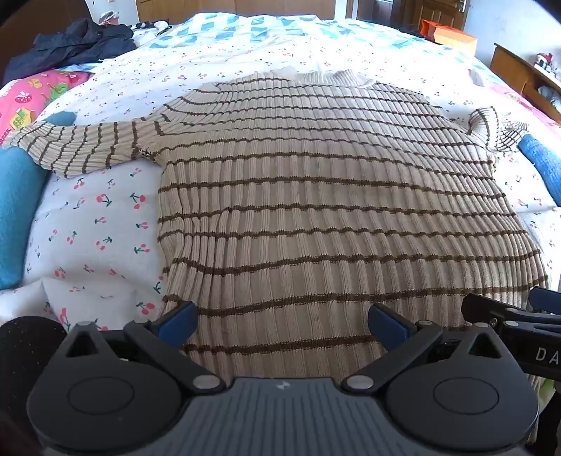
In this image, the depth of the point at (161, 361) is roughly 6.5cm.
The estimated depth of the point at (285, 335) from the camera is 14.4cm.
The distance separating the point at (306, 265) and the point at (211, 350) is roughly 8.0cm.
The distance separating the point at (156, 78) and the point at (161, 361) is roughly 48.5cm.
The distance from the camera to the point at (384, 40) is 59.0cm.
